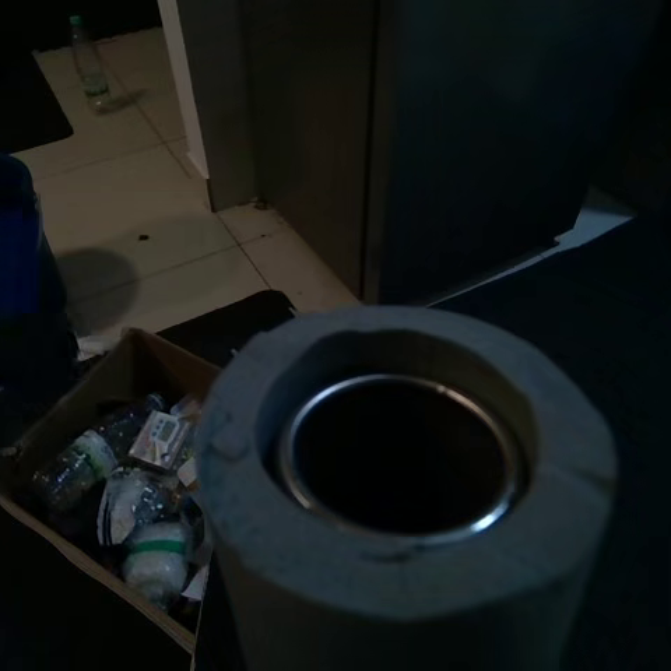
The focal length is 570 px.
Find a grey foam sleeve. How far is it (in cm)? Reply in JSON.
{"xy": [326, 597], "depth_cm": 6.4}
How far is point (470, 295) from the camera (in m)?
1.06
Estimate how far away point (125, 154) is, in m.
1.46
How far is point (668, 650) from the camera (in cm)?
65.6
